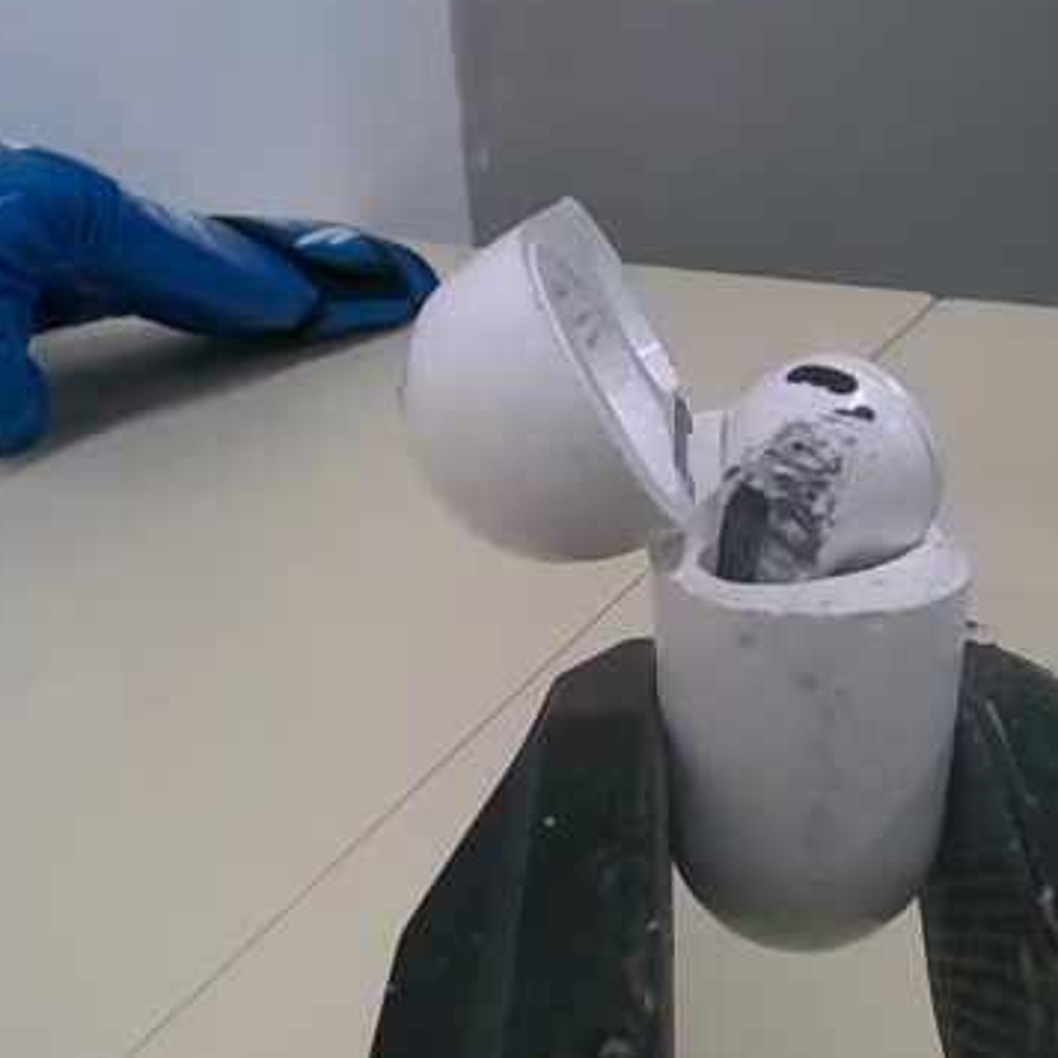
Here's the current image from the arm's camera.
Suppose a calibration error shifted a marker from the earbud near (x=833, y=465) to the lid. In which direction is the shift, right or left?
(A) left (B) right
(A) left
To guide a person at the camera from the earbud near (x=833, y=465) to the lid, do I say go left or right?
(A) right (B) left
(B) left
